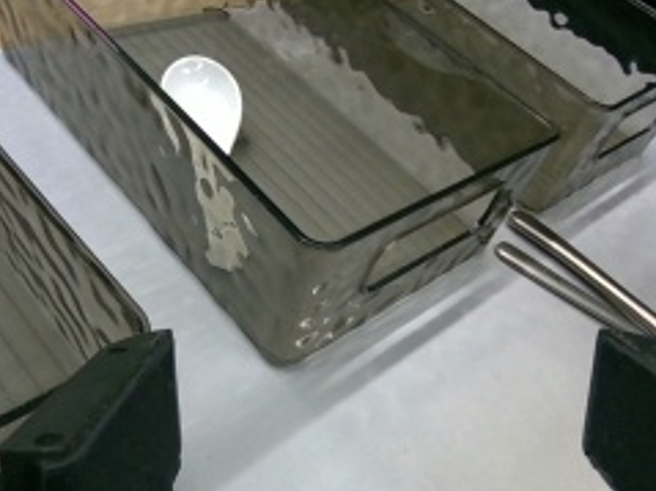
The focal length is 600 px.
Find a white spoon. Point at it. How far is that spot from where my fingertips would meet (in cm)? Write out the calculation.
Where the fingertips would meet: at (388, 363), depth ≈ 11.4 cm
White spoon: at (204, 100), depth ≈ 31.2 cm
Forward = object depth - fingertip depth = 31.2 - 11.4 = 19.8 cm
Right of the fingertips ≈ -7.9 cm
Down from the fingertips ≈ -12.5 cm
Distance = √(forward² + right² + down²) = √(19.8² + (-7.9)² + (-12.5)²) = 24.7 cm
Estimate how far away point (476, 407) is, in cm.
26.3
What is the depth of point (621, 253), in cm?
35.4
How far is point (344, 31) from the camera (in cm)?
33.4
